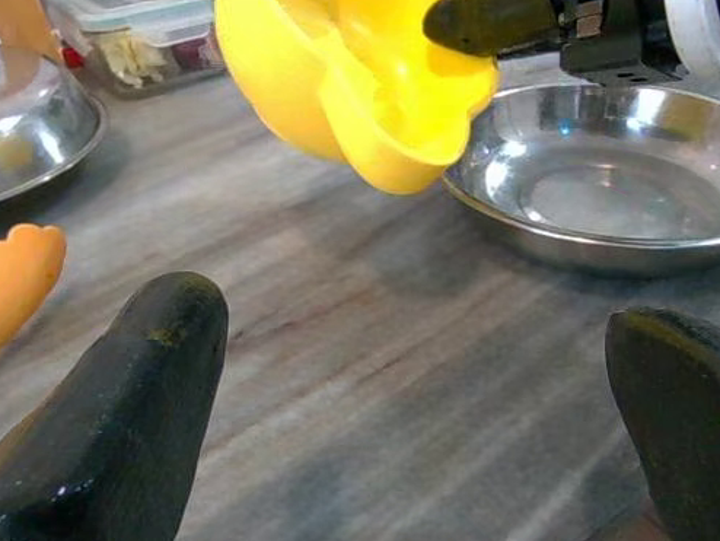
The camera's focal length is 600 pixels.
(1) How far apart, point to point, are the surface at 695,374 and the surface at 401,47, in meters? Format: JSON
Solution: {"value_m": 0.202}
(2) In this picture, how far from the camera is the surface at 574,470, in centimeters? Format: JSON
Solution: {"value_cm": 16.6}
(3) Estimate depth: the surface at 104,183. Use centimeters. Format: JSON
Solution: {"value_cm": 33.8}
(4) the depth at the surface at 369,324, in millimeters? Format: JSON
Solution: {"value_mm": 223}
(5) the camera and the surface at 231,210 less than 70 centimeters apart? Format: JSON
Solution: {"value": true}
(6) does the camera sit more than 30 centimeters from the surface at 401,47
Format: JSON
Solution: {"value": false}
